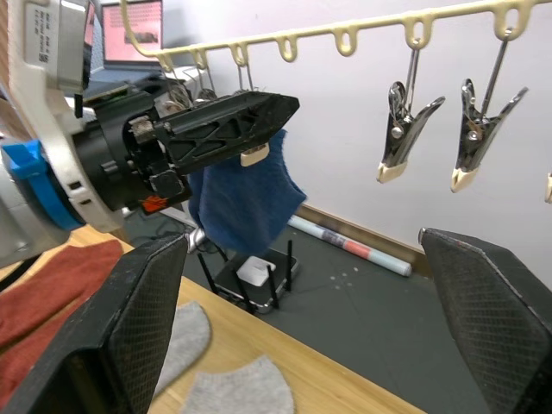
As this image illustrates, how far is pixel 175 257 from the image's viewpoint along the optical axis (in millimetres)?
92

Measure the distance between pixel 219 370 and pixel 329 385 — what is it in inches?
3.87

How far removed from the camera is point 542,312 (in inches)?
2.36

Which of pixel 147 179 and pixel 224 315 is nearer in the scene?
pixel 147 179

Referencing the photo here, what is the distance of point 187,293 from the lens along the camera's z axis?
1.205 feet

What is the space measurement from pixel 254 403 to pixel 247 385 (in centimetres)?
1.5

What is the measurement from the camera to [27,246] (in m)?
0.16

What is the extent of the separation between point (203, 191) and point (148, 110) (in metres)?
0.07

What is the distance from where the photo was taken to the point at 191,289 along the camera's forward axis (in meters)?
0.37

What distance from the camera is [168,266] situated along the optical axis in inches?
3.41

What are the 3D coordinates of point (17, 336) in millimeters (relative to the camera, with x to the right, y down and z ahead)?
(-272, 142, 348)

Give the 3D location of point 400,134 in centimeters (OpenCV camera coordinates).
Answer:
(6.7, -3.6, 17.7)

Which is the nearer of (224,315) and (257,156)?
(257,156)

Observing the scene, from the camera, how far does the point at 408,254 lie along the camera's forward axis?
3.564ft

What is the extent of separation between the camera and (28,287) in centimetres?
39.9

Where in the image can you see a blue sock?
(242, 194)

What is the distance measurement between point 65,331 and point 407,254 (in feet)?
3.75

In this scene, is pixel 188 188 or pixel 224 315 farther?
pixel 224 315
